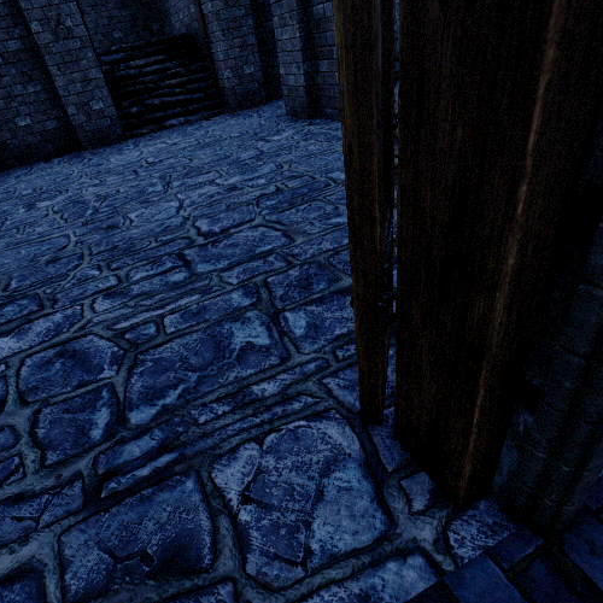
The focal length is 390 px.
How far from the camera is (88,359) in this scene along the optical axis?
234 cm

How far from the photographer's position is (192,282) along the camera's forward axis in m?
2.97

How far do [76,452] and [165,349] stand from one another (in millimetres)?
752

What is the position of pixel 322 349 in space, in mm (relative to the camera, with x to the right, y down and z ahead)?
(109, 268, 2153)

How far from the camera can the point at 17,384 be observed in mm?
2234

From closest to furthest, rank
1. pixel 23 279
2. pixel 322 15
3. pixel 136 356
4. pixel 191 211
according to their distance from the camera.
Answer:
pixel 136 356 → pixel 23 279 → pixel 191 211 → pixel 322 15

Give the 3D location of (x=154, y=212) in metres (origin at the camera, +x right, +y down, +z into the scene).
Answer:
(-1.74, -1.04, 4.46)

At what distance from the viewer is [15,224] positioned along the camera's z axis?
4.90m

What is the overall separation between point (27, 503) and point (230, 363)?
111 cm

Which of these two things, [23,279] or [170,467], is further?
[23,279]

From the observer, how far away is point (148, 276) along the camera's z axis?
3.15 metres

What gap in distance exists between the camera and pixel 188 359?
7.28ft

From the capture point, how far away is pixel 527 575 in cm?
121

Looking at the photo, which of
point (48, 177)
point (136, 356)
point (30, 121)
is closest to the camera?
point (136, 356)

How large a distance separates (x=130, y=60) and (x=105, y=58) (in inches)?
25.5

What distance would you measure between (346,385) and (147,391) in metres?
1.08

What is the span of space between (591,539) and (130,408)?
76.9 inches

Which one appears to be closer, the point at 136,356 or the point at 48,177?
the point at 136,356

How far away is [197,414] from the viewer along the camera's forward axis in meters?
1.87

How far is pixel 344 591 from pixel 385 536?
0.74 ft

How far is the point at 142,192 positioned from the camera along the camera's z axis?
5236mm

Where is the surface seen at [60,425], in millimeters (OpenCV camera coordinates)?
(-1267, 650, 1920)

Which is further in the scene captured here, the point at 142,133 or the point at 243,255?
the point at 142,133
